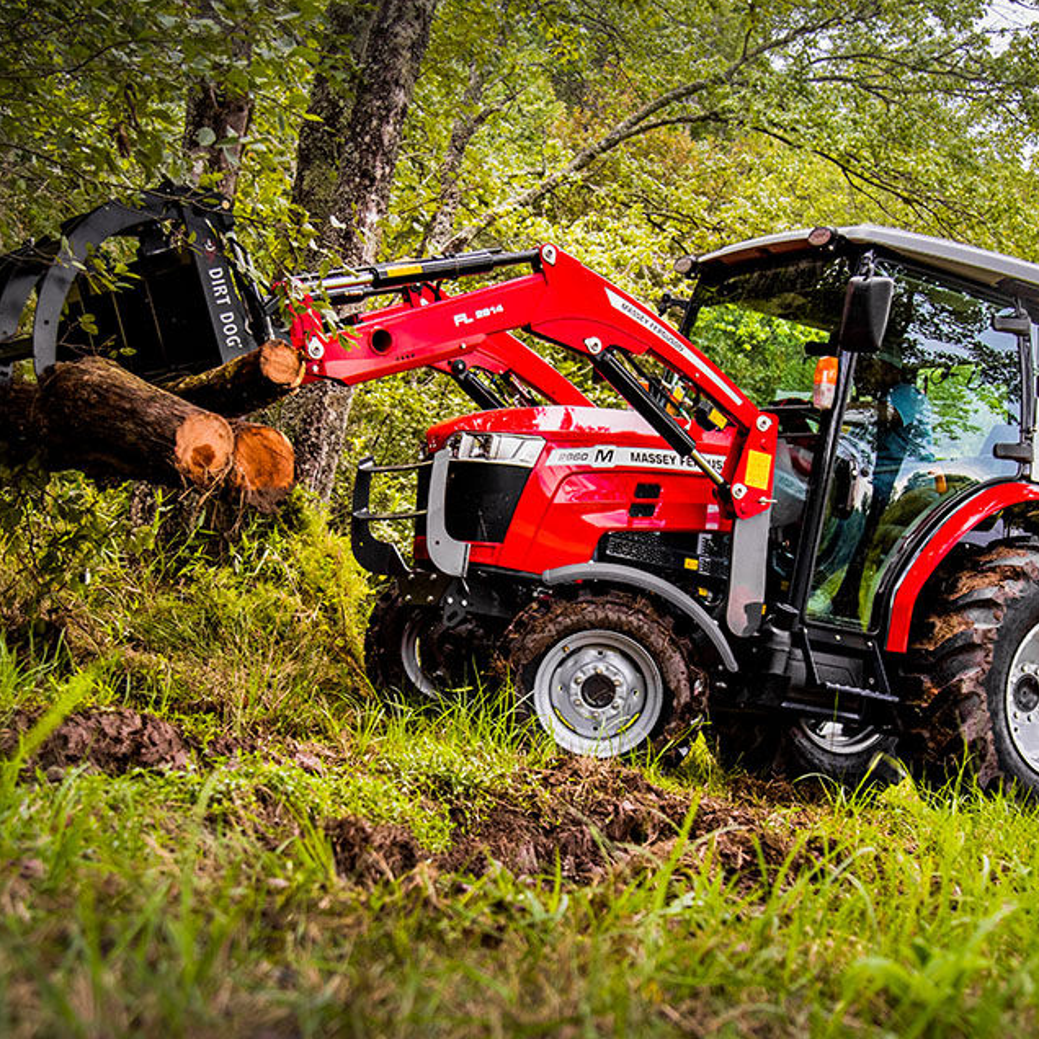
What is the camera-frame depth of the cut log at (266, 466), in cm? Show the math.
Opposite edges: (262, 424), (262, 511)
Actual size across the line of sight ≈ 31.0 cm
Apparent size = 511 - 424 = 87 px
Focal length ≈ 1160 px
Depth = focal length × actual size / apparent size = 1160 × 31.0 / 87 = 413.3 cm
